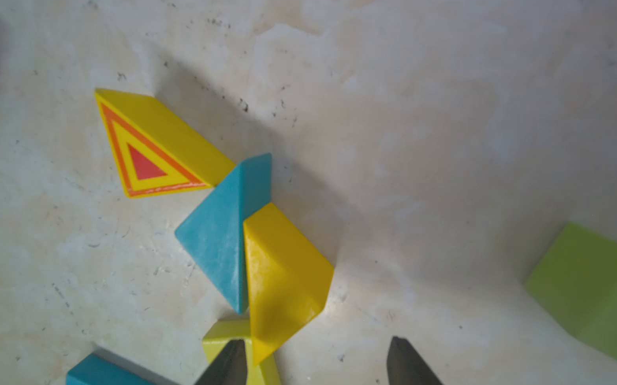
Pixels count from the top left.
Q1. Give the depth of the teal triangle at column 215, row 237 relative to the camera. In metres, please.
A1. Measured from the camera, the teal triangle at column 215, row 237 is 0.102 m away.

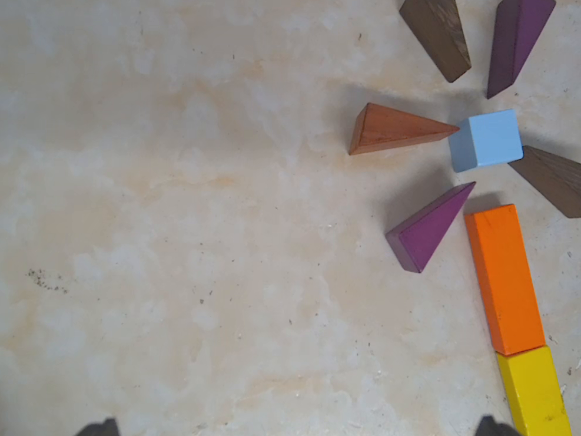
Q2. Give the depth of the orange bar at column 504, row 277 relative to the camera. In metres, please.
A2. Measured from the camera, the orange bar at column 504, row 277 is 0.257 m away.

